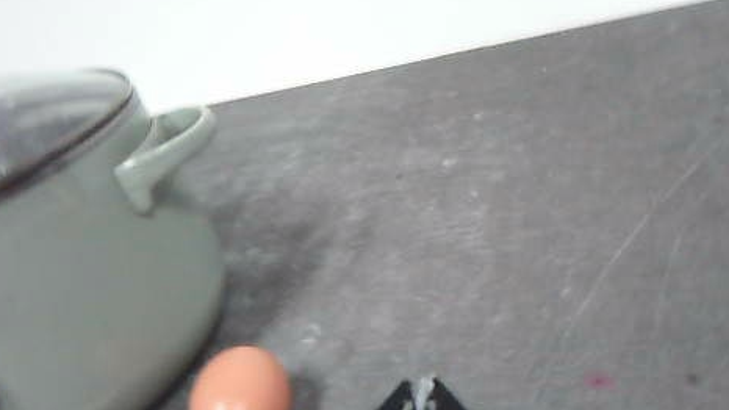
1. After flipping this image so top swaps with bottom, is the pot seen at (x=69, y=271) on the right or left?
left
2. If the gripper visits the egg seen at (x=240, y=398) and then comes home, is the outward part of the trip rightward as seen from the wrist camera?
no
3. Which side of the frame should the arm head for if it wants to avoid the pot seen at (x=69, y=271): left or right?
right
